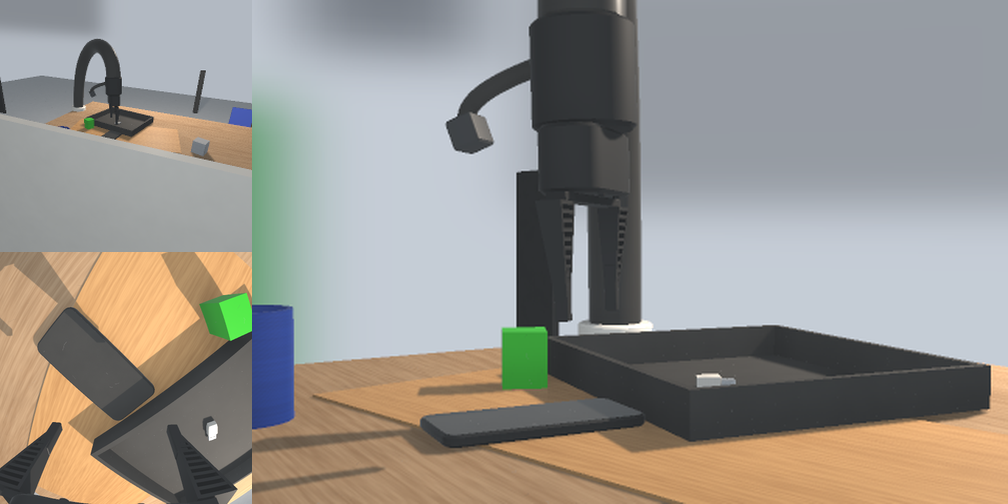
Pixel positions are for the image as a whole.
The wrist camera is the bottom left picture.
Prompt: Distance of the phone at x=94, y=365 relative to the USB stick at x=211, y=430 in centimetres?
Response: 18.4

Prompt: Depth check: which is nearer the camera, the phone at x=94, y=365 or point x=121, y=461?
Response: phone at x=94, y=365

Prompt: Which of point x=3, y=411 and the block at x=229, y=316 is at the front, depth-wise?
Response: block at x=229, y=316

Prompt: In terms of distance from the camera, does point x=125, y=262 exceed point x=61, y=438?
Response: no

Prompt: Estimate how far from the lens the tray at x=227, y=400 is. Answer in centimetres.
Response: 21.4

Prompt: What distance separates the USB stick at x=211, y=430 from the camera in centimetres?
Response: 22.0

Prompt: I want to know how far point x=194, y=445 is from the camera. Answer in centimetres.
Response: 24.4

